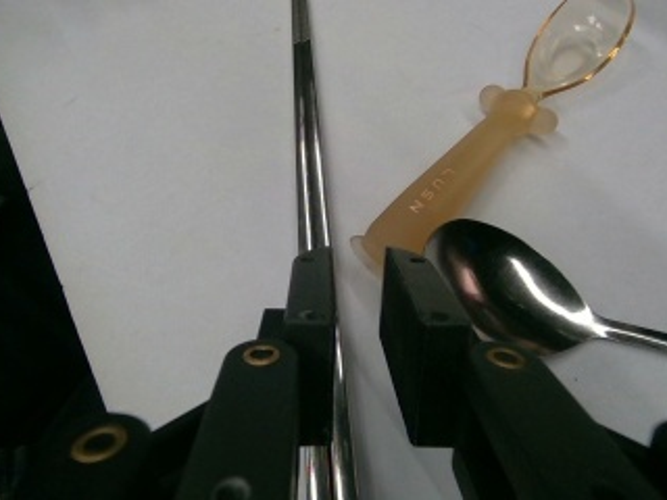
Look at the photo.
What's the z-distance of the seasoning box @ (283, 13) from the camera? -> I can't see the seasoning box here.
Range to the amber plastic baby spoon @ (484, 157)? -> Looks like 14.4 centimetres.
